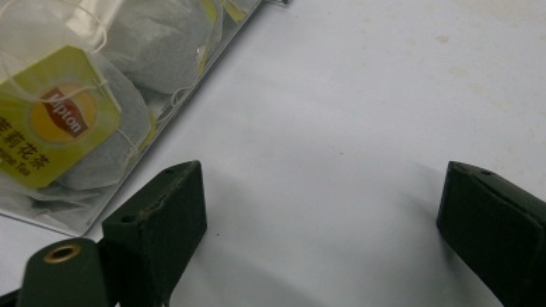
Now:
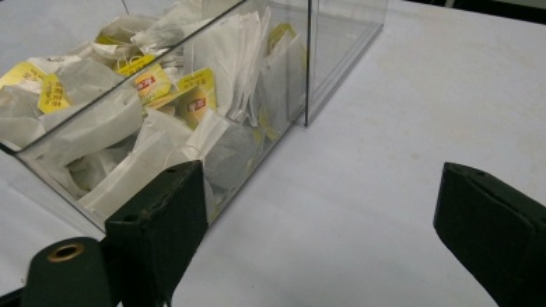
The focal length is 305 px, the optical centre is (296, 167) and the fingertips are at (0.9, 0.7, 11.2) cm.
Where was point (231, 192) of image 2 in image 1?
[177, 99]
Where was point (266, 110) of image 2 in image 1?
out of view
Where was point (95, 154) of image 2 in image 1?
out of view
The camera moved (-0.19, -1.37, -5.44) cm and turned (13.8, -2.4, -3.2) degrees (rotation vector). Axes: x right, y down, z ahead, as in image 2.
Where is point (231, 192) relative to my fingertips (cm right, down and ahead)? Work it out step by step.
Match in image 1: (177, 99)
Lens distortion: small
Without the rotation = (177, 99) rotated by (-13.8, 2.4, 3.2) degrees = (196, 168)
Parallax in x = 196 - 231 = -35 px
Pixels from centre = 196 - 296 = -100 px
Depth = (focal length · move right - pixels from centre · move ahead) / parallax = (305 · (-0.19) - (-100) · (-5.44)) / (-35) = (-57.95 - 544) / (-35) = -601.95 / (-35) = 17.2 cm
Right of the camera = (x - centre x) · depth / focal length = (231 - 296) · 17.2 / 305 = -3.7 cm
Down from the camera = (y - centre y) · depth / focal length = (192 - 167) · 17.2 / 305 = 1.4 cm
From the fingertips = (right, down, depth) - fingertips = (-3.7, 1.4, 17.2) - (0.9, 0.7, 11.2) = (-4.6, 0.7, 6.0) cm
If I closed now, would that point be between the fingertips? no
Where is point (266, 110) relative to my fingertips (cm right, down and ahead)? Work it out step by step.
Match in image 1: out of view, so can't triangulate
Depth ≈ 17.8 cm
Right of the camera = (x - centre x) · depth / focal length = (266 - 296) · 17.8 / 305 = -1.8 cm
Down from the camera = (y - centre y) · depth / focal length = (110 - 167) · 17.8 / 305 = -3.3 cm
From the fingertips = (right, down, depth) - fingertips = (-1.8, -3.3, 17.8) - (0.9, 0.7, 11.2) = (-2.7, -4.0, 6.6) cm
If I closed now, would that point be between the fingertips? no
